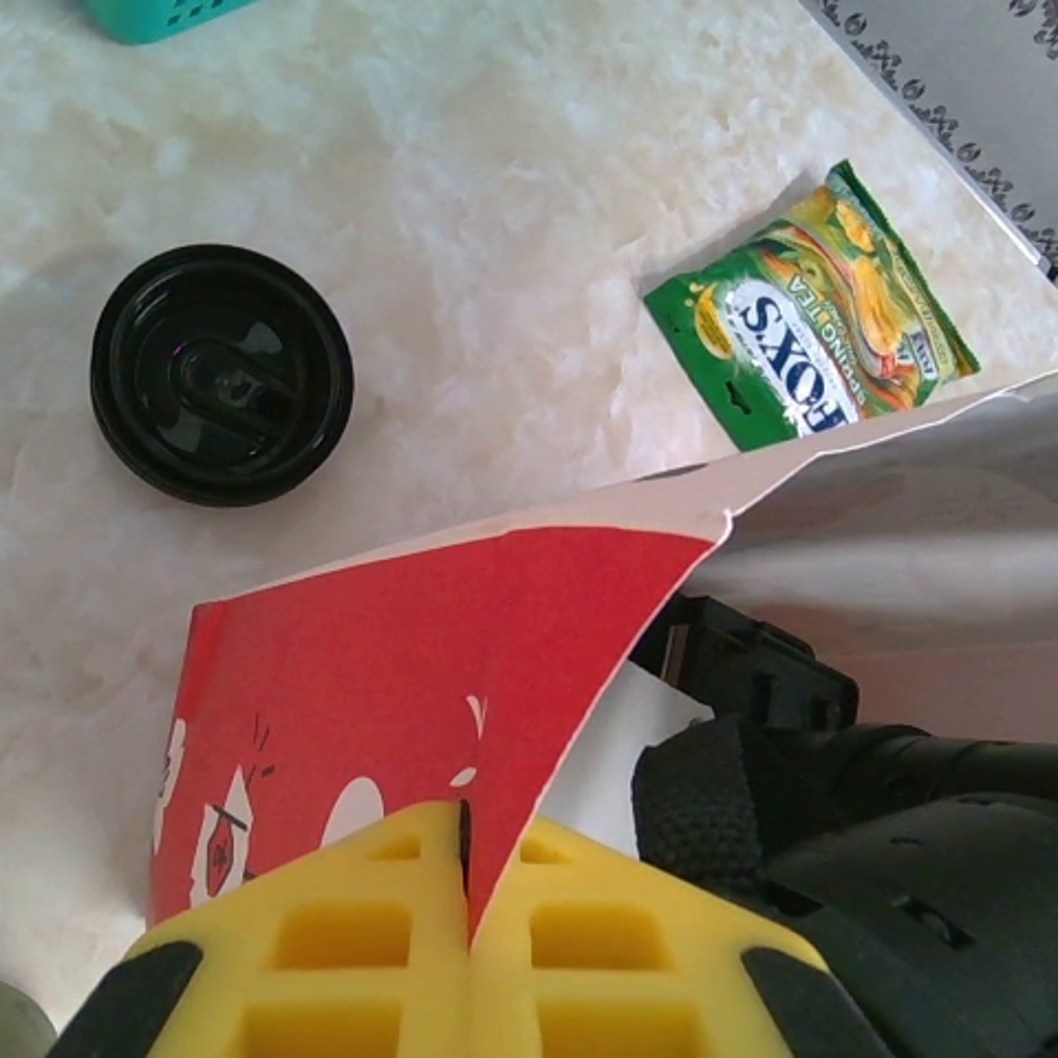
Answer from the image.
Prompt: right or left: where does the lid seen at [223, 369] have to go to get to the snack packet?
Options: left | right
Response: right

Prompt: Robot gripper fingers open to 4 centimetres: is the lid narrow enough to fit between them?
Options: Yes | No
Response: No

